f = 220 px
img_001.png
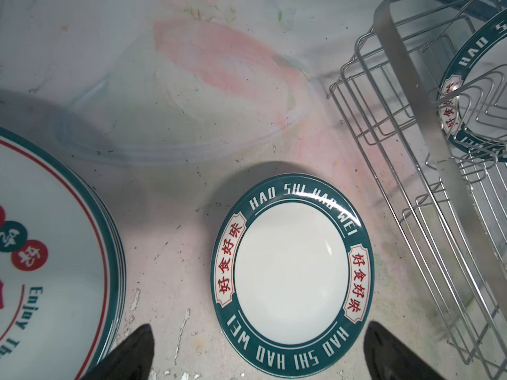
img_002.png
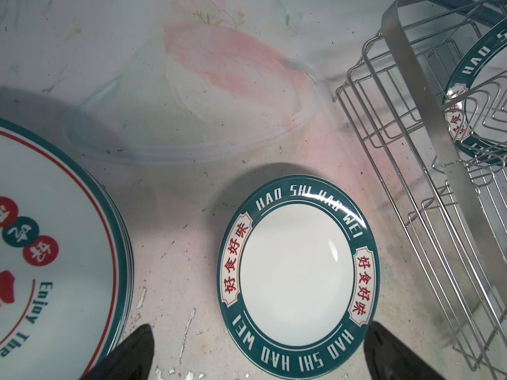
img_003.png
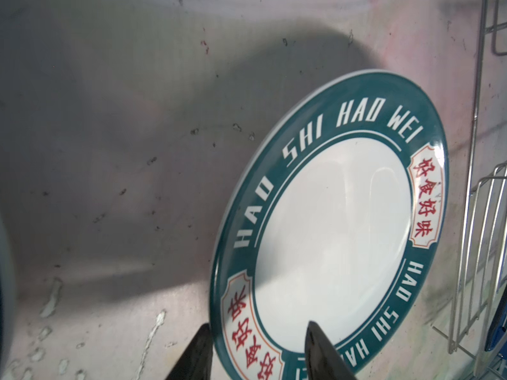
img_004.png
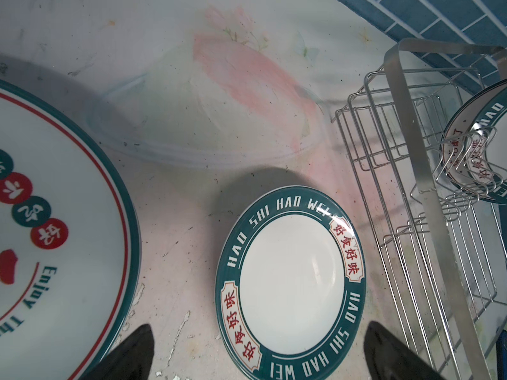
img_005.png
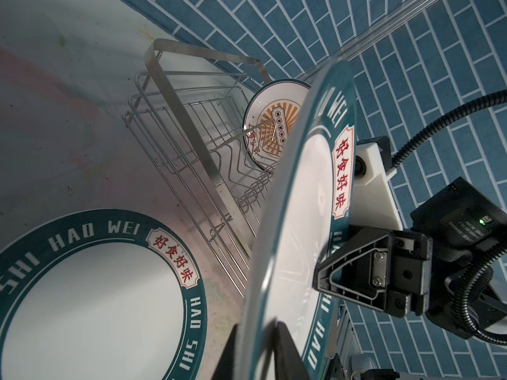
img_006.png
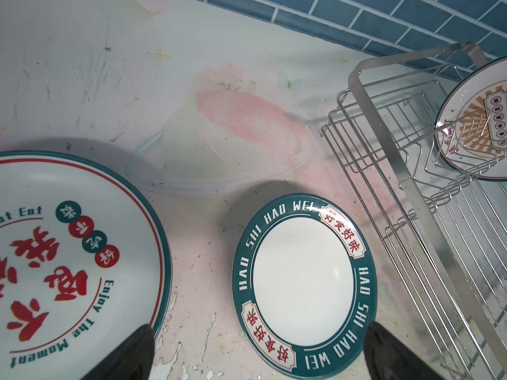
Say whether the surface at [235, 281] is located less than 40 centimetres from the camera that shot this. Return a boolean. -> true
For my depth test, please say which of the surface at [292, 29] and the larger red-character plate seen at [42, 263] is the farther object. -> the surface at [292, 29]
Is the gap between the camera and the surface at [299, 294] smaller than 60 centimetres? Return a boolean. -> true
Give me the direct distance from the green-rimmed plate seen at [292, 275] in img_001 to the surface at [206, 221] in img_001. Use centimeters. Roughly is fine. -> roughly 11 centimetres
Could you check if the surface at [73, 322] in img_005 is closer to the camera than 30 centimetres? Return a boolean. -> true
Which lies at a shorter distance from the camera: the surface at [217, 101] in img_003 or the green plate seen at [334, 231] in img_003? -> the surface at [217, 101] in img_003
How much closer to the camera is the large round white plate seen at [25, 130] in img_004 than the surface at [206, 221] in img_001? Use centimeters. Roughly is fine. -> 7 centimetres
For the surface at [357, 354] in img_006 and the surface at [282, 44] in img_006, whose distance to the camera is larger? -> the surface at [282, 44] in img_006
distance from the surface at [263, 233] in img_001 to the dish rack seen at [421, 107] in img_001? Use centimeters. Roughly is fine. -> roughly 17 centimetres
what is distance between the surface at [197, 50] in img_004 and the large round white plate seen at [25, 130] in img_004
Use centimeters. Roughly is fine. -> roughly 17 centimetres
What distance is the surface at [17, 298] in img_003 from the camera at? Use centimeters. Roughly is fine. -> roughly 8 centimetres
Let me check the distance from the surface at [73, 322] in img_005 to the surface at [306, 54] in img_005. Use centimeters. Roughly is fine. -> roughly 74 centimetres
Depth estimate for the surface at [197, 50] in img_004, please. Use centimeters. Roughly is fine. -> roughly 24 centimetres
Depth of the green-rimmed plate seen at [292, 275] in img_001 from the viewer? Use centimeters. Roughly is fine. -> roughly 23 centimetres
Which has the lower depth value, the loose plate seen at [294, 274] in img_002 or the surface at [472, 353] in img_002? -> the loose plate seen at [294, 274] in img_002
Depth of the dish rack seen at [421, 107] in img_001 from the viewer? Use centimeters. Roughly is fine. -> roughly 17 centimetres
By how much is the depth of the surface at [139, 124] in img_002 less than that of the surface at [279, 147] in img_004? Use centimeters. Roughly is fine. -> 6 centimetres
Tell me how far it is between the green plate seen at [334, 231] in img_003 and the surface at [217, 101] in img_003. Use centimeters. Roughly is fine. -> roughly 10 centimetres
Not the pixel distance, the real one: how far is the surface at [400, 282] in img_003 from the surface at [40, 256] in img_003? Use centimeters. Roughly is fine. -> roughly 22 centimetres
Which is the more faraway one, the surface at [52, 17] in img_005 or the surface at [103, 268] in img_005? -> the surface at [52, 17] in img_005
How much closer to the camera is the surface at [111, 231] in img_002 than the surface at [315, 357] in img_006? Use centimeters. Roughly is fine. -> 7 centimetres
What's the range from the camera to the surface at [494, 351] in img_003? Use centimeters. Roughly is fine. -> roughly 39 centimetres
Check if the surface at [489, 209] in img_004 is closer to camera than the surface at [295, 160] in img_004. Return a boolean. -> false
